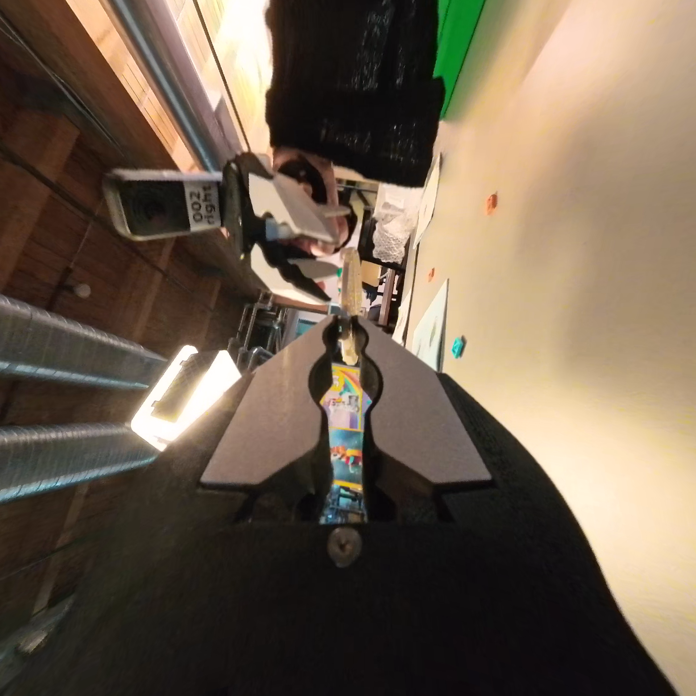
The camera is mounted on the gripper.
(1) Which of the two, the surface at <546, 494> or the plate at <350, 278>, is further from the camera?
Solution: The plate at <350, 278>
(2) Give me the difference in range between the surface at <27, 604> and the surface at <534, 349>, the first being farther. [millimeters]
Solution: 2255 mm
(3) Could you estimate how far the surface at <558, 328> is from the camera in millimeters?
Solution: 143 mm
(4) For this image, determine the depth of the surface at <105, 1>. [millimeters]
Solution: 1867 mm
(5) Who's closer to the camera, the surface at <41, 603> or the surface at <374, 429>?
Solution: The surface at <374, 429>
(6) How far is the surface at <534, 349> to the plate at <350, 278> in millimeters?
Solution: 108 mm
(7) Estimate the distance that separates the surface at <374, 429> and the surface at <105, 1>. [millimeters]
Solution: 3261 mm
